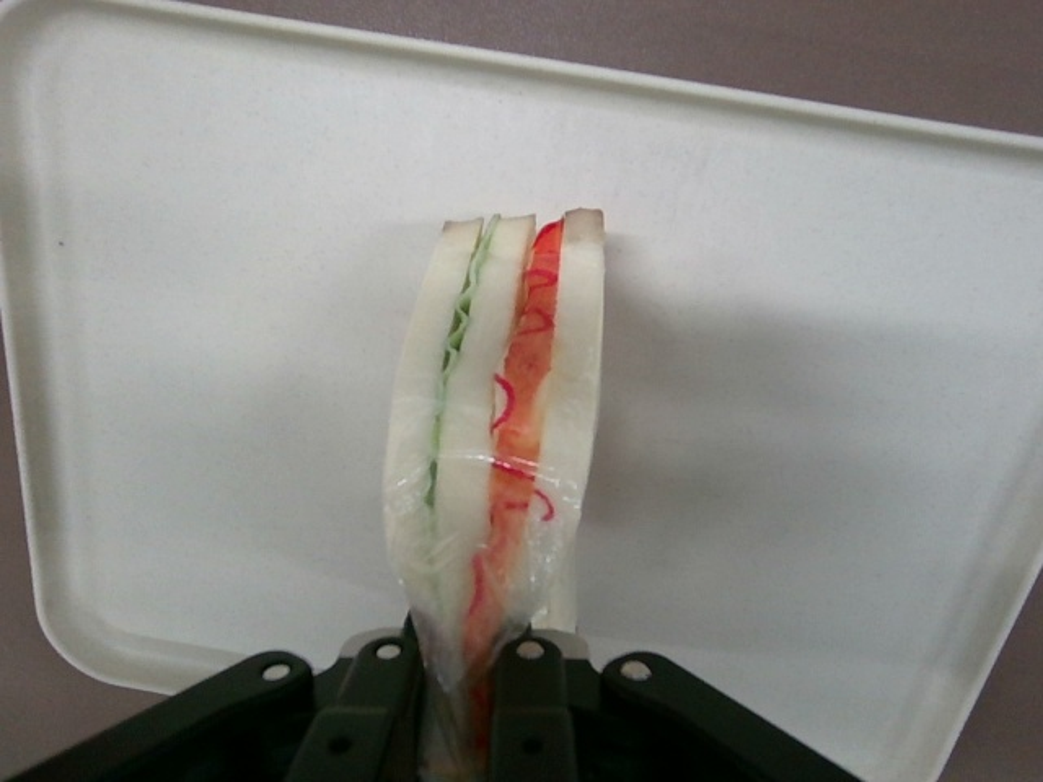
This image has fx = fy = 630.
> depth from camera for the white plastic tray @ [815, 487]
232 mm
